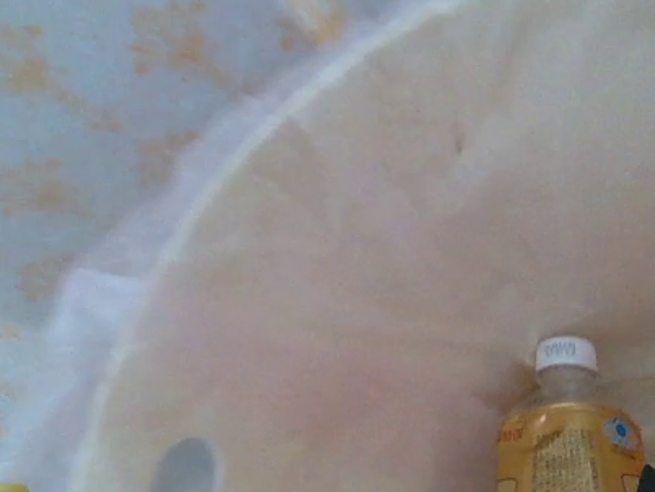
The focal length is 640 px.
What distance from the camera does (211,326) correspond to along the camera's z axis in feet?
0.68

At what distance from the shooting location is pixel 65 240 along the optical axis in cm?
47.6

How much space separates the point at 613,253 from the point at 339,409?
0.13 m

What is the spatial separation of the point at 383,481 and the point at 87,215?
0.994 feet

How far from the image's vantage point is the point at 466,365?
11.89 inches

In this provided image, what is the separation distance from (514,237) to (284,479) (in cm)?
12.7

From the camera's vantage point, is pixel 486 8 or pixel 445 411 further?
pixel 445 411

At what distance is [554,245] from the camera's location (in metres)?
0.26

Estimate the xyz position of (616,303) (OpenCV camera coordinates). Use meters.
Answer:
(0.136, 0.027, 0.300)

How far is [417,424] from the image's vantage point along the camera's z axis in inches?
11.45

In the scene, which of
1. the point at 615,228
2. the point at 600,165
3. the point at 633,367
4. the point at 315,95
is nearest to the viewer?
the point at 315,95

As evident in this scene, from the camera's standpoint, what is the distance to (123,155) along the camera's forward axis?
44.0 cm

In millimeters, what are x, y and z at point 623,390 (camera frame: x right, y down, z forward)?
(163, 80, 351)

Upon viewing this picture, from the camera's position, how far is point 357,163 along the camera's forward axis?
19.9cm

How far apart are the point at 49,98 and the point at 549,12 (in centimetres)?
32.5

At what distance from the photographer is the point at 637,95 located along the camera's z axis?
17.0 cm

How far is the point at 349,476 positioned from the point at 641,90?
0.593 feet

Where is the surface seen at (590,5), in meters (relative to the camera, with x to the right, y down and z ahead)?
(0.062, -0.057, 0.152)

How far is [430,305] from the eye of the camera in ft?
0.87

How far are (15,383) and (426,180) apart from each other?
0.50 m

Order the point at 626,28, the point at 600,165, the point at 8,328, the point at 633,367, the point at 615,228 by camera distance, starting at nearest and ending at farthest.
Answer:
the point at 626,28 < the point at 600,165 < the point at 615,228 < the point at 633,367 < the point at 8,328

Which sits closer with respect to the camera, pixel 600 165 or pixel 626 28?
pixel 626 28

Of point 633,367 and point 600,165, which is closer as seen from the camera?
point 600,165
